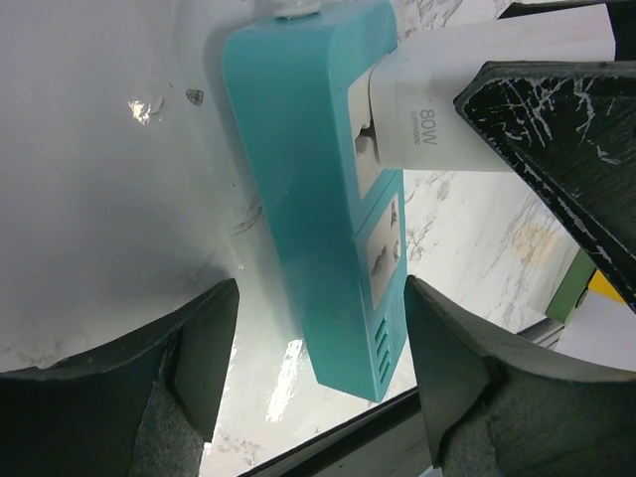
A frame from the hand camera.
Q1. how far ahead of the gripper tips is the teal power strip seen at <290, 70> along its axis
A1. 8 mm

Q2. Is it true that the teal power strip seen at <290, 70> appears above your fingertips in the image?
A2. yes

